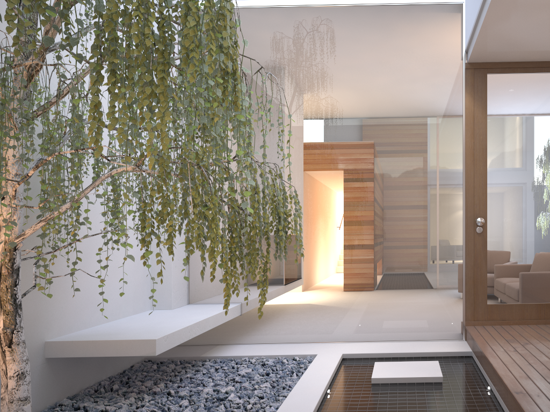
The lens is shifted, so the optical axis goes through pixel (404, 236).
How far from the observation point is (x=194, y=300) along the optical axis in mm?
4226

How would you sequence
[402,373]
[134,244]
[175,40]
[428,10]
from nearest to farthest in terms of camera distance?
[175,40] → [402,373] → [134,244] → [428,10]

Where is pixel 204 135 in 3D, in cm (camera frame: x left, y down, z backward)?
(112, -57, -254)

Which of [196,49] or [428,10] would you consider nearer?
[196,49]

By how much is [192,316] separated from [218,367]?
456 millimetres

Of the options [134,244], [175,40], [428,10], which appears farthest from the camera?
[428,10]

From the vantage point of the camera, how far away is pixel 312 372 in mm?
3314

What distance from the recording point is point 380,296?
4229 mm

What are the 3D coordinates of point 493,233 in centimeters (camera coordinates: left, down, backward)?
(-86, -3, -423)

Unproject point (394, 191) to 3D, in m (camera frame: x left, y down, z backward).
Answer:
(0.08, -0.42, -4.22)

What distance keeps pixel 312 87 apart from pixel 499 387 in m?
3.12

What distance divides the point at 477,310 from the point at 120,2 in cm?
357

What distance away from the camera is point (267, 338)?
4.23 metres

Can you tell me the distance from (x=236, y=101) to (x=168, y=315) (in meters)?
2.55

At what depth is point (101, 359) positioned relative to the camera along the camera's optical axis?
3.30 m

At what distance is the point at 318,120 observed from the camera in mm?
4227

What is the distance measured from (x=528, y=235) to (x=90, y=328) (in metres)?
3.58

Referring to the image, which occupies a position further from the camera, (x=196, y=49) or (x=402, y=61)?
(x=402, y=61)

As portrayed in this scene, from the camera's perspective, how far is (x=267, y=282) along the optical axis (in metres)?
2.27

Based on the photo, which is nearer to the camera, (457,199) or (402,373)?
(402,373)

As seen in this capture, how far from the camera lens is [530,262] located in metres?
4.23

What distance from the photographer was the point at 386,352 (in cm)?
386

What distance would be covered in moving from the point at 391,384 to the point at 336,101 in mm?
2600
